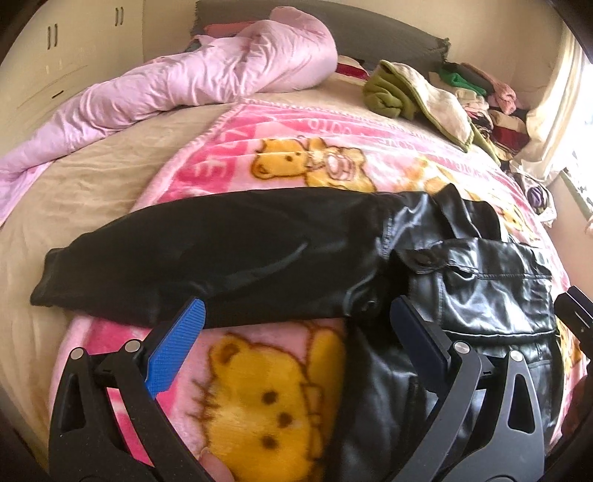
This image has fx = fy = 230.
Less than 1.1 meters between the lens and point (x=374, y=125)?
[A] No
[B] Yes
[B] Yes
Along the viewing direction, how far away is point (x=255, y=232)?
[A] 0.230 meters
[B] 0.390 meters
[A] 0.230 meters
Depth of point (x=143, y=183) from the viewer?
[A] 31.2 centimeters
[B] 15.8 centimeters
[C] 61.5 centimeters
[A] 31.2 centimeters
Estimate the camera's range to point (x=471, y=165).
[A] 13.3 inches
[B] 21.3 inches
[B] 21.3 inches
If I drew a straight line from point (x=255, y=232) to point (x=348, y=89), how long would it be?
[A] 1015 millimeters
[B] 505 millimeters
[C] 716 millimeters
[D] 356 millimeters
[A] 1015 millimeters
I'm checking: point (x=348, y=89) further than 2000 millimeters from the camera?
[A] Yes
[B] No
[B] No
